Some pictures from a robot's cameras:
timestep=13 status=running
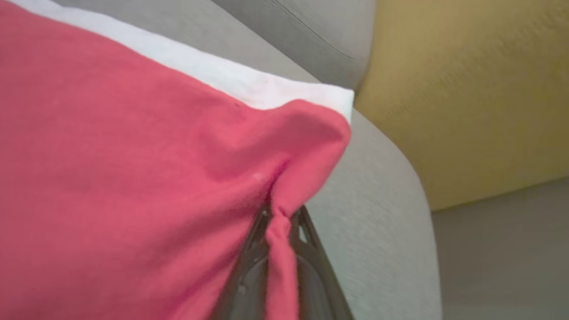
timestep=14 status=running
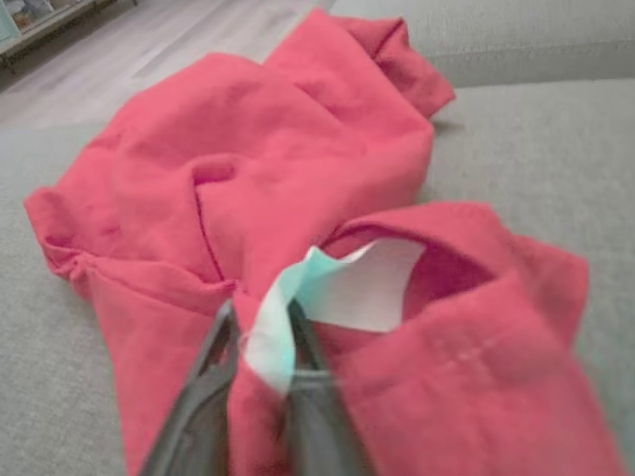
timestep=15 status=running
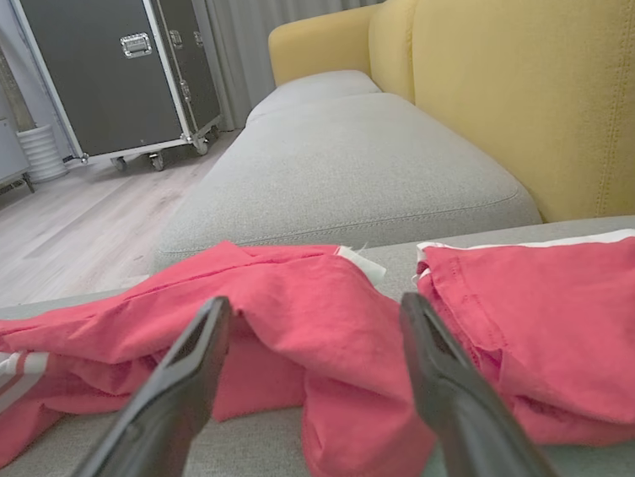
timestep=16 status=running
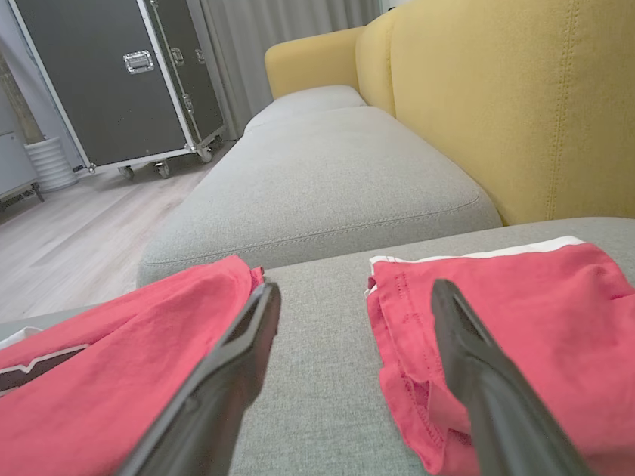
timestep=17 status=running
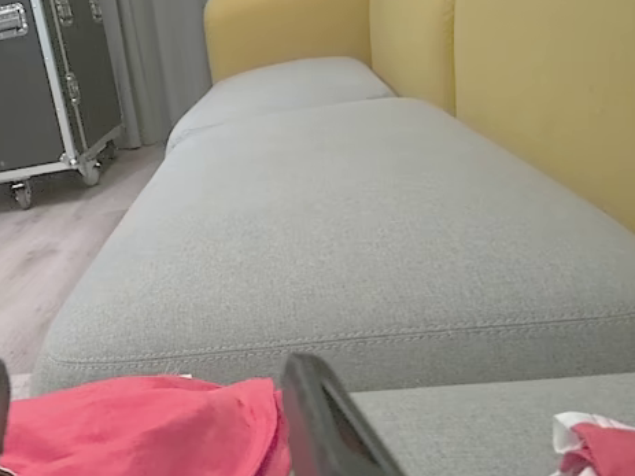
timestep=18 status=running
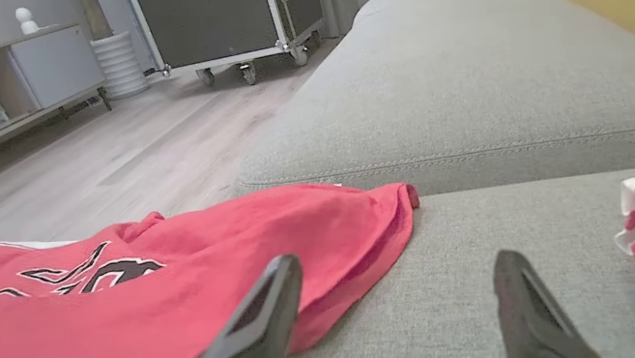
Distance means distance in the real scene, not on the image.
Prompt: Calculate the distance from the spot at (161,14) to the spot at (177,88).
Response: It comes to 58.2 centimetres.

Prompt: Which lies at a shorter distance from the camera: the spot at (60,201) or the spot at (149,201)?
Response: The spot at (149,201) is the nearer one.

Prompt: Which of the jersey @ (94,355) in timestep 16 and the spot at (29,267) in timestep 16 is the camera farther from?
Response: It's the spot at (29,267) in timestep 16.

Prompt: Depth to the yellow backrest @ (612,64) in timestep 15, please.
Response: About 45.3 centimetres.

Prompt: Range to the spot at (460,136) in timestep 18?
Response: It's 47.0 centimetres away.

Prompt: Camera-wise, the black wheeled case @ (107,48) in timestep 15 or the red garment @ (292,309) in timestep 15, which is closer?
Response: The red garment, by the look of it.

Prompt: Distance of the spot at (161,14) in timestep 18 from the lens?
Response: It's about 259.4 centimetres away.

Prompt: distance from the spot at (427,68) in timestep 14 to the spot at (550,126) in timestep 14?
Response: 6.5 centimetres or so.

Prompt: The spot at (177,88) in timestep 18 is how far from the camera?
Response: It's roughly 310.6 centimetres from the lens.

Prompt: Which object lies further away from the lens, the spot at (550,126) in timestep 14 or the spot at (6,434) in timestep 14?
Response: the spot at (550,126) in timestep 14

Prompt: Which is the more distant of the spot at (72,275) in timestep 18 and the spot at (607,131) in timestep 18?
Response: Farther: the spot at (607,131) in timestep 18

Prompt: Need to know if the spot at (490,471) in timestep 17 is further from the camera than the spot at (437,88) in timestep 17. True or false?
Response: False.

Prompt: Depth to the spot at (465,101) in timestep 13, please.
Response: The depth is 34.6 centimetres.

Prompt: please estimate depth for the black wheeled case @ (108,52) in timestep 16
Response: The depth is 226.3 centimetres.

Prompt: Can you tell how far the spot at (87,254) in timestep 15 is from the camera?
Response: It's 152.6 centimetres away.

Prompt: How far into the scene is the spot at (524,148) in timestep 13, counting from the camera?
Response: I'd say 37.0 centimetres.

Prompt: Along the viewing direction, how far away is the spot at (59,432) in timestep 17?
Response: It's roughly 32.9 centimetres from the lens.

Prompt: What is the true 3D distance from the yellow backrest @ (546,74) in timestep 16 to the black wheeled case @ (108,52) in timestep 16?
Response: It's about 249.2 centimetres.

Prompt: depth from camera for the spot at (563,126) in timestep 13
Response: About 33.1 centimetres.

